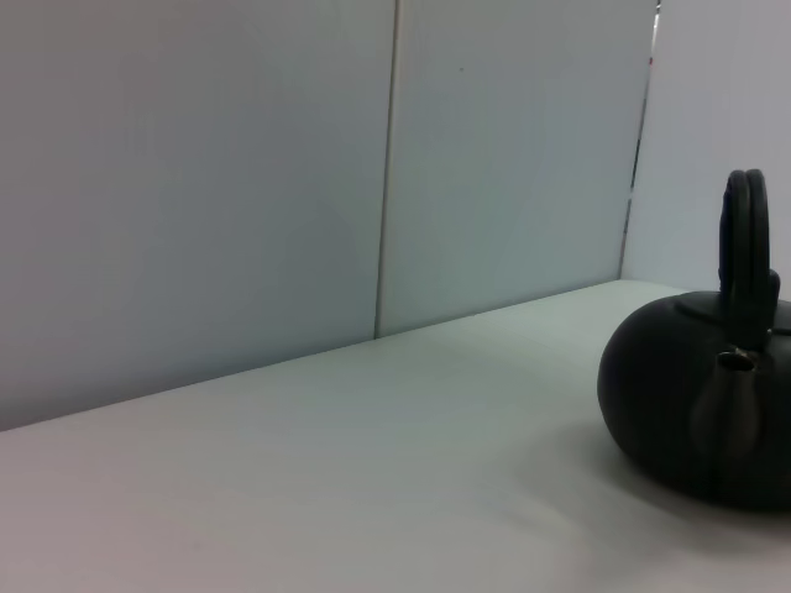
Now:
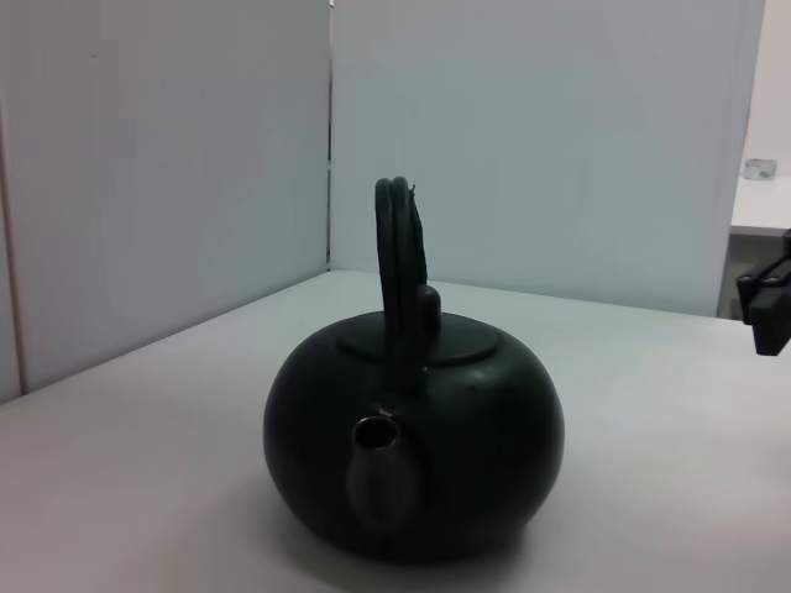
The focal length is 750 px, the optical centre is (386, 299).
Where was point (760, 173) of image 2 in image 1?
out of view
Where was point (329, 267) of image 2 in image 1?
[619, 276]
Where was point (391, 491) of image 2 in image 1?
[737, 419]
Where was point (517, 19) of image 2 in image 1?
out of view
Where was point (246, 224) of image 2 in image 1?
[555, 225]
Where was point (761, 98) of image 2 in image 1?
out of view
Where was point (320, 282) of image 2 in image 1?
[612, 288]
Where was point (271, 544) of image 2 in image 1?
[599, 470]
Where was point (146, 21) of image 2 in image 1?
[505, 43]
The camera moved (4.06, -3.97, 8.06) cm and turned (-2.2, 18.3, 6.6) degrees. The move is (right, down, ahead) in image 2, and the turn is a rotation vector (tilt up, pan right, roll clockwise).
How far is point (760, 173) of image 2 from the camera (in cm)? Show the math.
Match in image 1: out of view, so can't triangulate
Estimated depth ≈ 228.1 cm
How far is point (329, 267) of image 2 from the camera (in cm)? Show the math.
Match in image 1: (619, 276)
Lens distortion: small
Corrected for the turn = (619, 276) rotated by (2.2, -18.3, -6.6) degrees = (367, 237)
Shift in x = 367 - 329 = 38 px
Pixels from centre = 367 - 386 = -19 px
Depth = (focal length · move right - pixels from centre · move ahead) / shift = (750 · 4.06 - (-19) · 8.06) / 38 = (3045 - (-153.14)) / 38 = 3198.14 / 38 = 84.2 cm
